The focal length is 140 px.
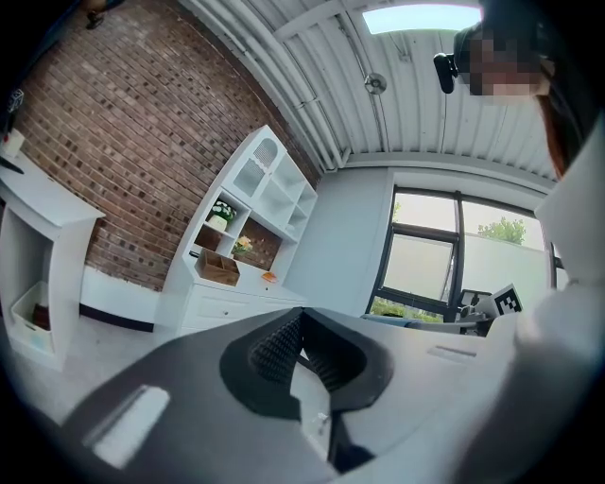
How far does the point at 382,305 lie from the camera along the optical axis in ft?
4.726

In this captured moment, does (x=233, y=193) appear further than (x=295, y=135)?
No

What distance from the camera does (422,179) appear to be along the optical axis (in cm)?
154.0

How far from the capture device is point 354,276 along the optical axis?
1452mm

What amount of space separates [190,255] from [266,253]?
918 mm

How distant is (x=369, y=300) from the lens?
1296 mm

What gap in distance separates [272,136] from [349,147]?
1455 millimetres

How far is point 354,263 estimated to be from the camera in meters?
1.502

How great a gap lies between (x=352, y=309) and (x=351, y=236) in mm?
817

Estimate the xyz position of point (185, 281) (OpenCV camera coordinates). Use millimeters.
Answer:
(-552, 200, 552)

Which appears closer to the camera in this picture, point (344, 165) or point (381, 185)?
point (381, 185)

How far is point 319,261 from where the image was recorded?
5.598ft

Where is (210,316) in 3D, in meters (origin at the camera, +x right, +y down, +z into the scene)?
(-0.439, 0.368, 0.564)

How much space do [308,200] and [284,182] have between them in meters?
0.382

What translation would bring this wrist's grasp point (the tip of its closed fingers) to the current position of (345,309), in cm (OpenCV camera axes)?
(43.6, 67.3, 124.2)

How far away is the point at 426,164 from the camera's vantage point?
1.406 meters

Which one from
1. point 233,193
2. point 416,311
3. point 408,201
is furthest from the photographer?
point 408,201

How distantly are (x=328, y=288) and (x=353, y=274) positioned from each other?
31.1cm

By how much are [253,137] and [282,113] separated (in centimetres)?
86.6

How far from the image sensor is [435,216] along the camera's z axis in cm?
149.2

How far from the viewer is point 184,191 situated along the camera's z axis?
0.880m

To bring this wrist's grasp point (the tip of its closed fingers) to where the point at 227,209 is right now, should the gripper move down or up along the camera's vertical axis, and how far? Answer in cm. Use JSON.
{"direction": "up", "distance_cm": 27.0}

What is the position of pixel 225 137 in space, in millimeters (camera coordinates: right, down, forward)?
(-678, -899, 1013)

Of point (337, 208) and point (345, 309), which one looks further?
point (337, 208)

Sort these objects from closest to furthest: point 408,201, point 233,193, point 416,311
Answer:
point 233,193 → point 416,311 → point 408,201

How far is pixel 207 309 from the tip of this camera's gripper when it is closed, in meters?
0.683

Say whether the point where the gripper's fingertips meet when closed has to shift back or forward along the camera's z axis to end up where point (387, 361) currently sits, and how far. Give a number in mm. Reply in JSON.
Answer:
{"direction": "back", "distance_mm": 70}
